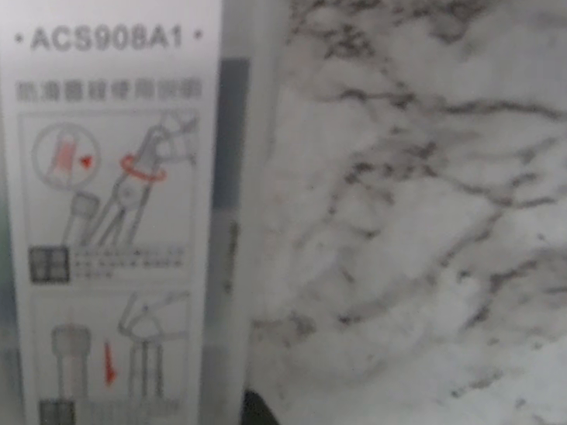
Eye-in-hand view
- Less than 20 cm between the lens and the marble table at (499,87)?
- Yes.
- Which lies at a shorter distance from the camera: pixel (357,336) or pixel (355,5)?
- Pixel (355,5).
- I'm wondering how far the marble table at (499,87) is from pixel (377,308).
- 3.9 cm.
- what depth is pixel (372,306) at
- 10.4 cm.
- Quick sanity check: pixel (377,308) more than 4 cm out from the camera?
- Yes.
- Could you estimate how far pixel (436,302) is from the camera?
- 10.7 cm.
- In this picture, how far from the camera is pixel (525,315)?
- 11.3 cm.
